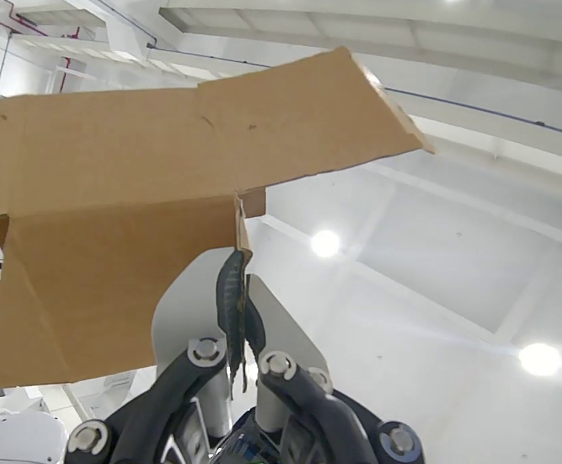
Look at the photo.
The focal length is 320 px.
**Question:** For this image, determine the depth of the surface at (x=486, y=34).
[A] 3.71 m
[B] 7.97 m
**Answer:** [A]

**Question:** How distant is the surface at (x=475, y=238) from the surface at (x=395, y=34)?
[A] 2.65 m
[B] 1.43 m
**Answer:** [A]

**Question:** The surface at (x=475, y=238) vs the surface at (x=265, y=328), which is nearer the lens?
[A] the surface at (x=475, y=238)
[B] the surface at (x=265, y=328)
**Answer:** [B]

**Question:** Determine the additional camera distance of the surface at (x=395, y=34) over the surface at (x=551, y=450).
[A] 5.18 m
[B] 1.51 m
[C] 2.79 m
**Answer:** [B]

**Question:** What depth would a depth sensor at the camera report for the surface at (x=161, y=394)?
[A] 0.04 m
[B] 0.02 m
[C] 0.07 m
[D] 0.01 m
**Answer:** [C]

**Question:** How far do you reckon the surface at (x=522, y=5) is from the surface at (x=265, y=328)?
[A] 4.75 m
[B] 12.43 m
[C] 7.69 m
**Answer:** [A]

